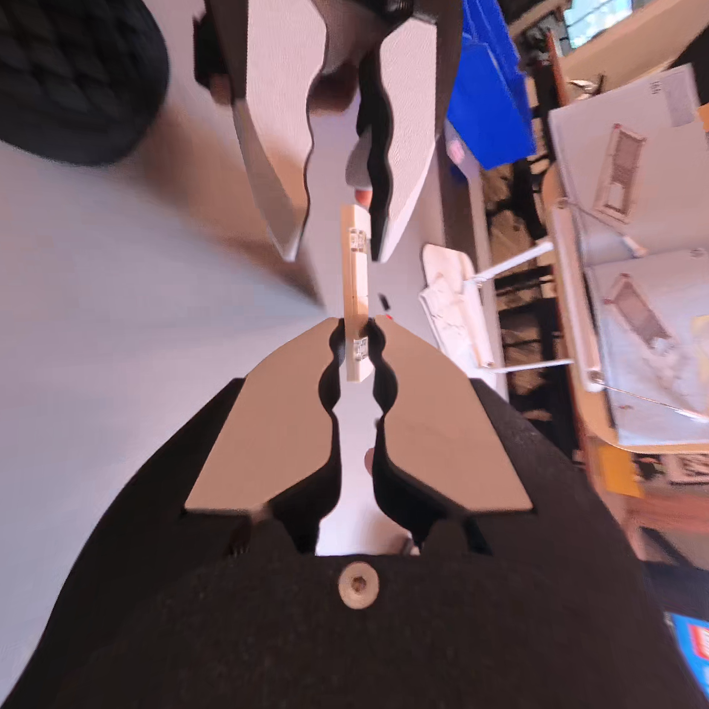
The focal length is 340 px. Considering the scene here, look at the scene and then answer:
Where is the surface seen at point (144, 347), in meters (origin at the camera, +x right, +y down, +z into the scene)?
(-0.111, -0.004, 0.182)

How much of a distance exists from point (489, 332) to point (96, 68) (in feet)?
1.866

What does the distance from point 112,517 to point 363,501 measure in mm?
250

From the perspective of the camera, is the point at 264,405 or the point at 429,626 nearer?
the point at 429,626

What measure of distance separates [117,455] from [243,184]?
0.192 metres

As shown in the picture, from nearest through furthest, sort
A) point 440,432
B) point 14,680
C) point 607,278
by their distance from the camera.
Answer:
point 440,432
point 14,680
point 607,278

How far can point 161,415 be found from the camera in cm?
18.4

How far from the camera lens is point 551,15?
14.734ft

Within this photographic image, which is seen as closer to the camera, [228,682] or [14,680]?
[228,682]

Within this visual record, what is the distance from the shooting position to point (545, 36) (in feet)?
15.573

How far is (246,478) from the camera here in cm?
7.0

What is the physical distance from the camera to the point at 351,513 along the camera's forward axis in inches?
10.96

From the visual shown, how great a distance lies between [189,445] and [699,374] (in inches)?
16.99

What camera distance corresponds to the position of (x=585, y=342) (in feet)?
1.139

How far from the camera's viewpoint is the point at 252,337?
0.762 ft

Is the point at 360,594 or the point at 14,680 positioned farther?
the point at 14,680

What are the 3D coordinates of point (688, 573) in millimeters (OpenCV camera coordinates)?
(1222, 800, 1272)

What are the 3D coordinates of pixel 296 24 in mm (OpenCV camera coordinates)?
(-19, -110, 111)

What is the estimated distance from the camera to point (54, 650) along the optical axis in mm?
48

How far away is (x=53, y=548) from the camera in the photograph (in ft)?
0.478

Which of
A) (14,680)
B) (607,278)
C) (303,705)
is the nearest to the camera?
(303,705)

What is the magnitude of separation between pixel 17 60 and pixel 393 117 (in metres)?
0.162

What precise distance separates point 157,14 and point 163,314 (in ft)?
0.651
